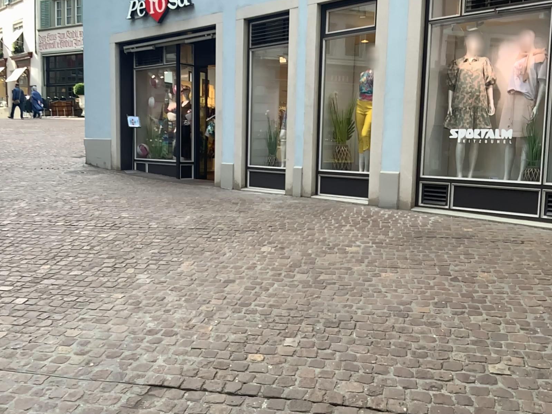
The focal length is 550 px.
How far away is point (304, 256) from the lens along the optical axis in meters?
4.82

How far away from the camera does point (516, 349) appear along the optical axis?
3.08 metres

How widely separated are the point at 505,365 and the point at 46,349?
8.43 ft

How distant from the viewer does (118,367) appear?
118 inches

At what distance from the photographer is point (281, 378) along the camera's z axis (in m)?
2.84

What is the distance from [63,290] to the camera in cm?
415

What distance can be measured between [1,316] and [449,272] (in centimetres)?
327

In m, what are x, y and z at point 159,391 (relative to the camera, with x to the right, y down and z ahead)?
(-0.58, 0.92, 2.76)

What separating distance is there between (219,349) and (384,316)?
1100 mm

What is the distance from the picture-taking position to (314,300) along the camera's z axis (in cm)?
385

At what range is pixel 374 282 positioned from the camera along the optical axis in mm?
4154

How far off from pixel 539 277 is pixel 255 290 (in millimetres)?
2124

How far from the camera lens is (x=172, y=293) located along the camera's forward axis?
4048 millimetres

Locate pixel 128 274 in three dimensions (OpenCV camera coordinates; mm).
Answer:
(-1191, 549, 4453)

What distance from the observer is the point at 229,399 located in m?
2.67

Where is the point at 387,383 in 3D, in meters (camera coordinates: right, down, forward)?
(0.55, 0.88, 2.78)
